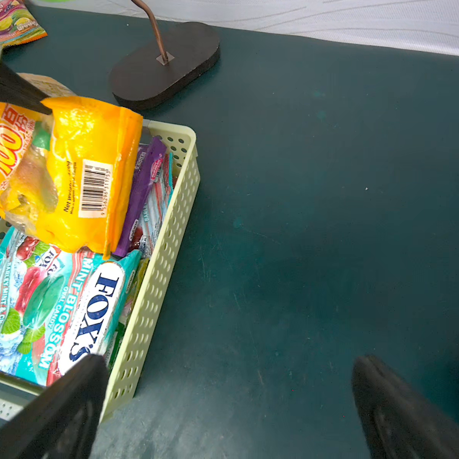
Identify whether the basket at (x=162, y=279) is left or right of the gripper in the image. Left.
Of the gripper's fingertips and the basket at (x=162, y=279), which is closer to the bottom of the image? The gripper's fingertips.
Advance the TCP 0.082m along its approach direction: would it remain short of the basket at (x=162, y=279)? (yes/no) Yes.
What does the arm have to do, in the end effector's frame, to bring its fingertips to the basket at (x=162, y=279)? 0.073m to the left, 0.099m down and 0.177m forward.
